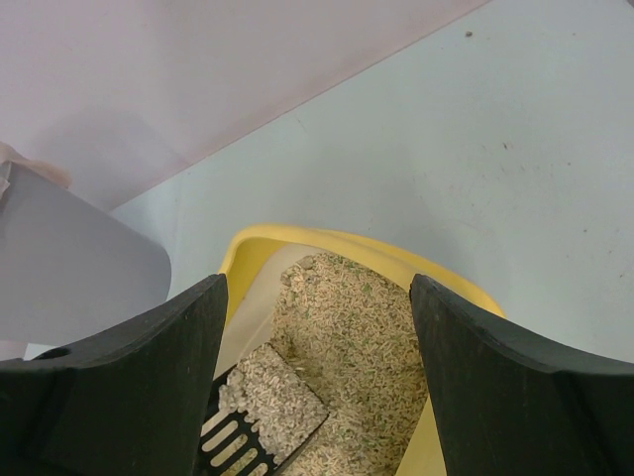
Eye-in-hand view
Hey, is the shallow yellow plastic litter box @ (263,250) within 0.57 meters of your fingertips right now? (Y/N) Y.
